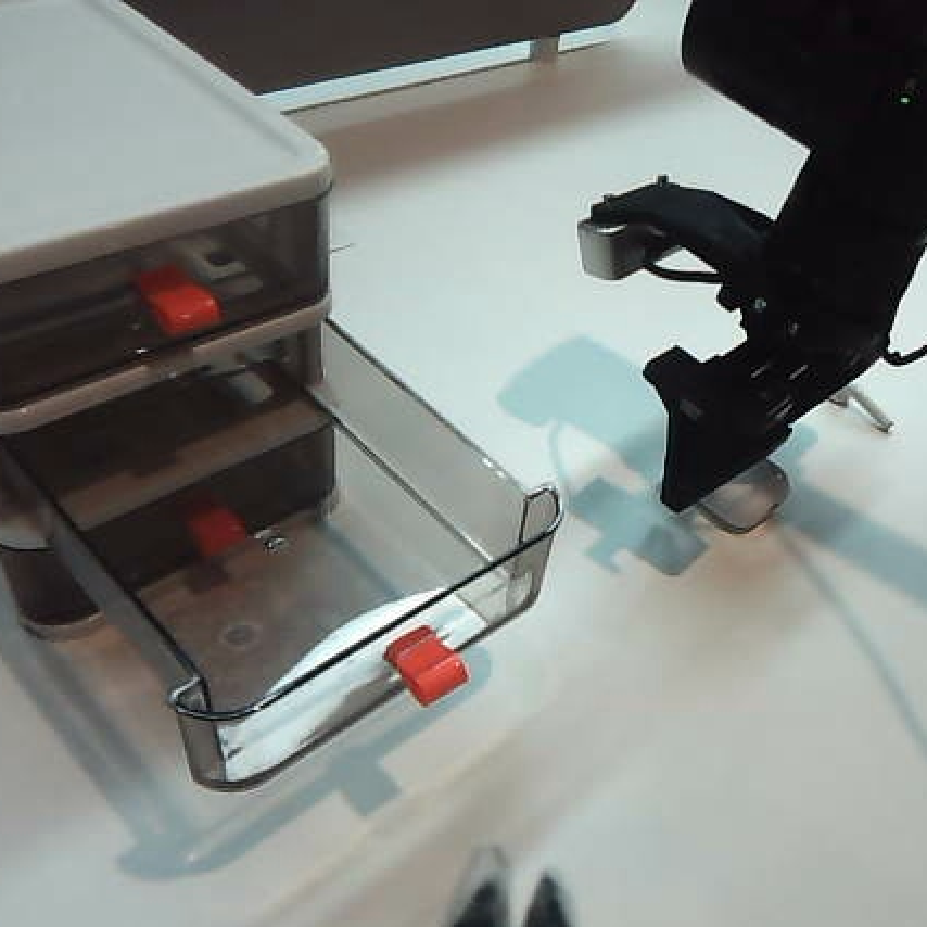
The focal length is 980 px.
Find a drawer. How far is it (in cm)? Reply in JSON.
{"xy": [300, 559], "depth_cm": 40.5}
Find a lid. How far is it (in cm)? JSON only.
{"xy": [68, 135], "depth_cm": 30.4}
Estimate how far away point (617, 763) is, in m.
0.365
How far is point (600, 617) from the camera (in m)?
0.412
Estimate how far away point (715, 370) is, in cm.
38.7
